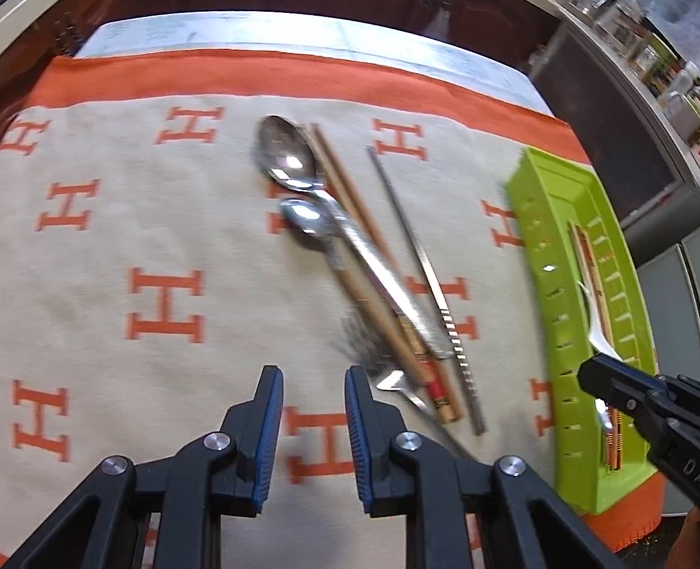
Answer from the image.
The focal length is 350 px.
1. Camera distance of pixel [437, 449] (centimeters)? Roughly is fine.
approx. 8 centimeters
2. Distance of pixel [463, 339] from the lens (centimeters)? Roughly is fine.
approx. 22 centimeters
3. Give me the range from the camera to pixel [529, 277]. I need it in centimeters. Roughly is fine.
approx. 25 centimeters
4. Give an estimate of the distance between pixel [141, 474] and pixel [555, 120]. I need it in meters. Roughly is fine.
approx. 0.54 meters
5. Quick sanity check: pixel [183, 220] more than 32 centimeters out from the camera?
no
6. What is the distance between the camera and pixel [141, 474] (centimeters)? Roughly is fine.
approx. 6 centimeters
